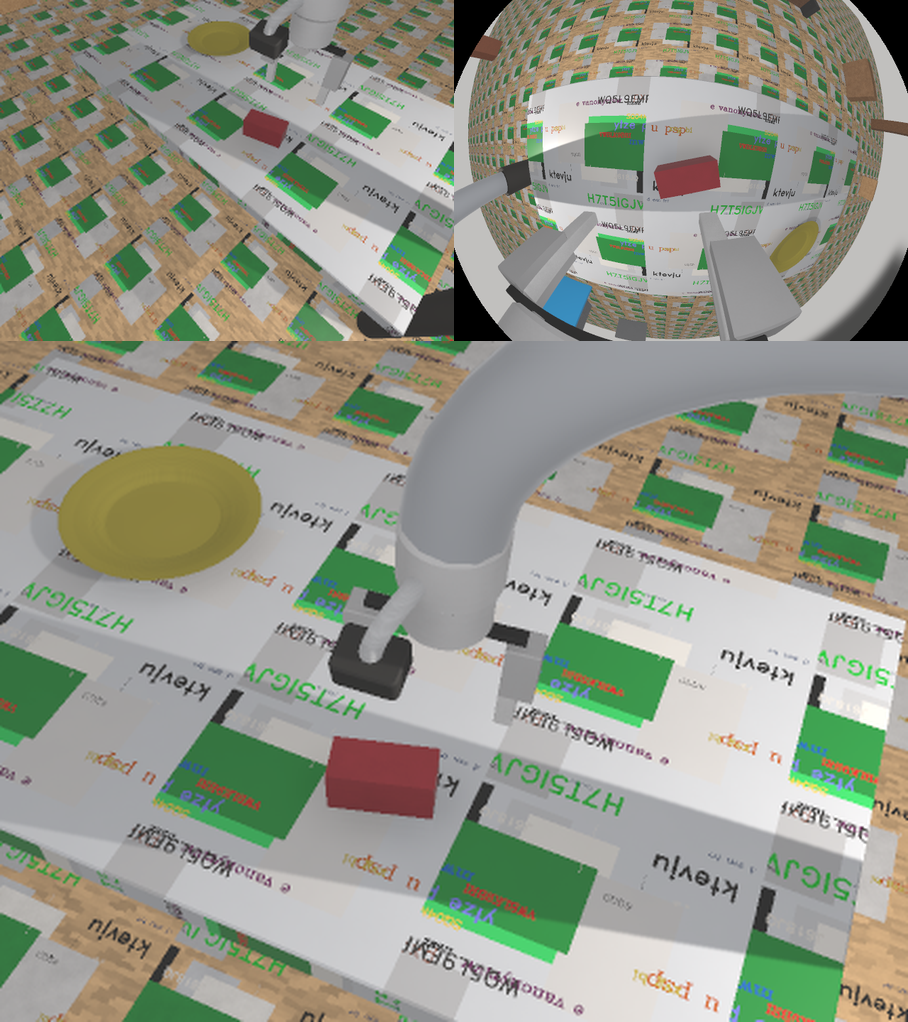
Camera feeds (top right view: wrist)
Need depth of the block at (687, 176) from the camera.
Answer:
The camera is 0.197m from the block at (687, 176).
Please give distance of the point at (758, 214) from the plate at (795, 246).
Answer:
0.222m
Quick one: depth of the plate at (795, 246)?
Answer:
About 0.305m from the camera.
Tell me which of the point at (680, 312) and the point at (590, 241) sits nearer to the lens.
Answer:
The point at (590, 241) is in front.
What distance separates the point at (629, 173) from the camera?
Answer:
Roughly 0.239m.
